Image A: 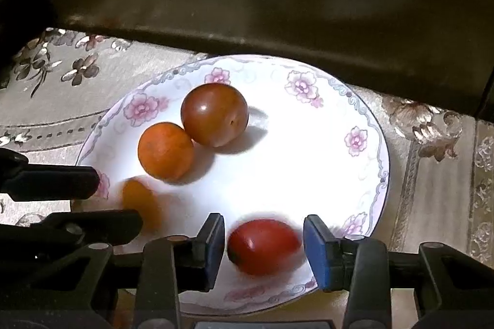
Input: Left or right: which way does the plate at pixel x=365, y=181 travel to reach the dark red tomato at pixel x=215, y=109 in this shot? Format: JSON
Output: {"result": "left"}
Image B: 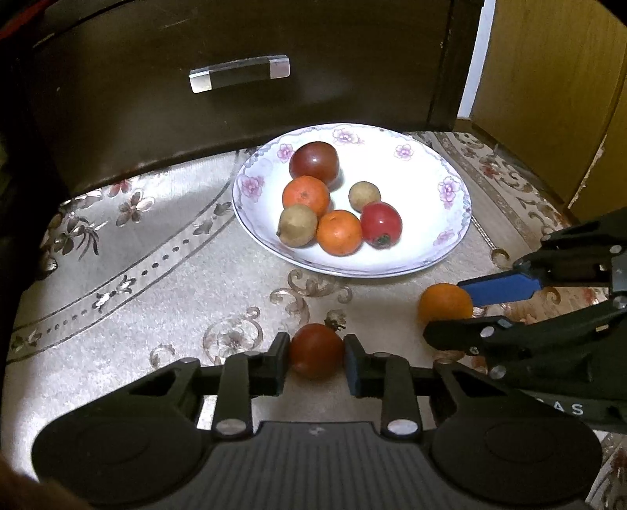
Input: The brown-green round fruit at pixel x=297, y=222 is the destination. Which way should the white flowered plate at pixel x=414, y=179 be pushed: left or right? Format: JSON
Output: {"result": "left"}
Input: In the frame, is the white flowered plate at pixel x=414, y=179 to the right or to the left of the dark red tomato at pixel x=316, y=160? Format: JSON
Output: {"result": "right"}
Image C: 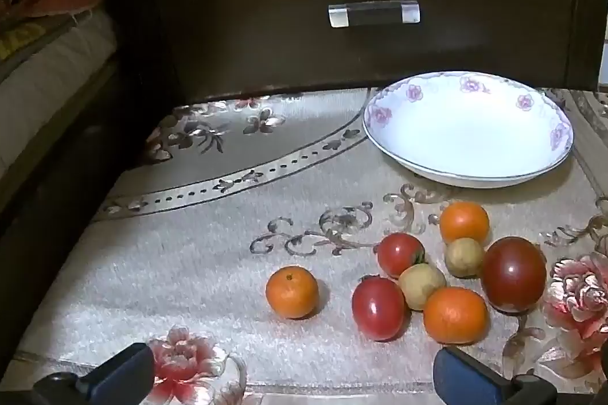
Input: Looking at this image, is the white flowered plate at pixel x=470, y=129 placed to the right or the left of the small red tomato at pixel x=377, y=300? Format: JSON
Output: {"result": "right"}
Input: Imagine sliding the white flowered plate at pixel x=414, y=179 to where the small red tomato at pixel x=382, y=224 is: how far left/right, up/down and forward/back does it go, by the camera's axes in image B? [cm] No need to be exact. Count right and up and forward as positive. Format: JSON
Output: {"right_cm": -4, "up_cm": -5, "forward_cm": -5}
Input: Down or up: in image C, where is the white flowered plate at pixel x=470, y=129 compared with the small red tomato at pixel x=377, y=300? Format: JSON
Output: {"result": "up"}
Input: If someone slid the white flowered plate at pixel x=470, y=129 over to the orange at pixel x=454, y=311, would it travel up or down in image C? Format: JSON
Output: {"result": "down"}
